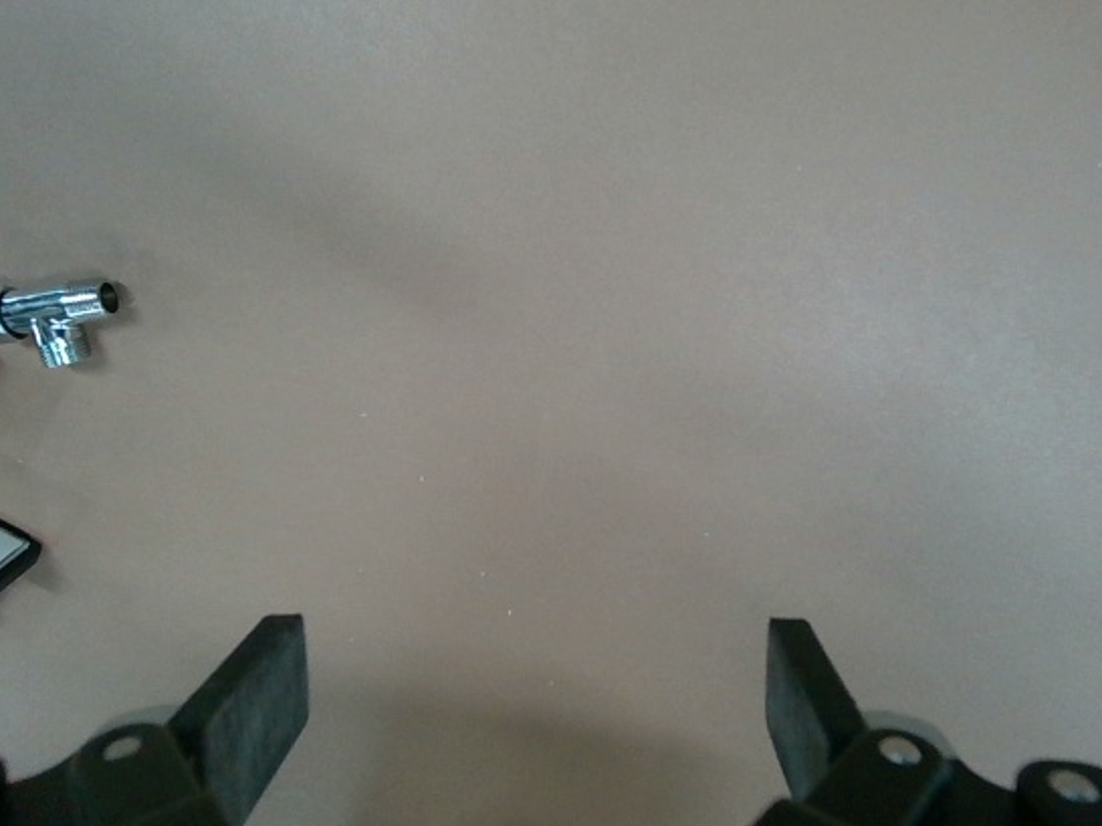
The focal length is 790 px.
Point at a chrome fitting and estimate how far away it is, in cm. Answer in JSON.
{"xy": [47, 316], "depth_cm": 35.1}
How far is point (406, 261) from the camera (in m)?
0.365
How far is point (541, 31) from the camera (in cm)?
34.2
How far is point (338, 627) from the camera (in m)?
0.408
